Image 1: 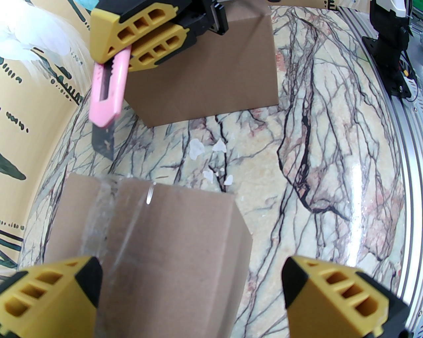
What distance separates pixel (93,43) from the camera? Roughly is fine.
12 centimeters
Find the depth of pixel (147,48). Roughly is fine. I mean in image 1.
14 centimeters
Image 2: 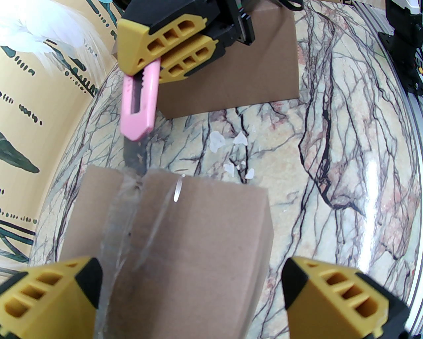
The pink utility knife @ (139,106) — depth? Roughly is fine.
14 centimeters
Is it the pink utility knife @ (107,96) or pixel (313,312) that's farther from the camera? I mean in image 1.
the pink utility knife @ (107,96)
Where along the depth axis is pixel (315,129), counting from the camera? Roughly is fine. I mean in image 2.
27 centimeters
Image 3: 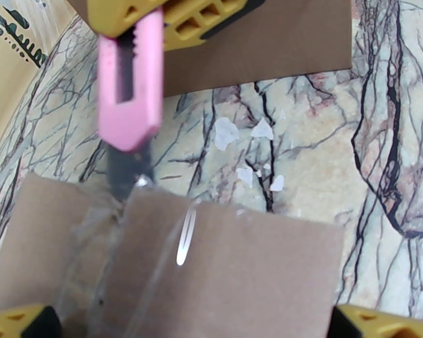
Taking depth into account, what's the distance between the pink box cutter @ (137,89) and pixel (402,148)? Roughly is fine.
24 centimeters
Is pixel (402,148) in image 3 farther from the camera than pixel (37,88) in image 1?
no
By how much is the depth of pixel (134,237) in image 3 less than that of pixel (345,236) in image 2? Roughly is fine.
10 centimeters
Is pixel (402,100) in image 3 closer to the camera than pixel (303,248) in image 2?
no
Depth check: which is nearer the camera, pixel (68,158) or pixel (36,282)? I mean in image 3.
pixel (36,282)
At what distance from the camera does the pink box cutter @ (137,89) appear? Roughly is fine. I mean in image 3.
11 centimeters
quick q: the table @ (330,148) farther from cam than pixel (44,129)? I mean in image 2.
no
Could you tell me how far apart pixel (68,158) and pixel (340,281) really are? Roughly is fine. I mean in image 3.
32 centimeters
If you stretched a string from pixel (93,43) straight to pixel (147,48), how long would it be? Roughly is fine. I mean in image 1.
4 centimeters
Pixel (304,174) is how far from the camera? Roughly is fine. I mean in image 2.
25 centimeters
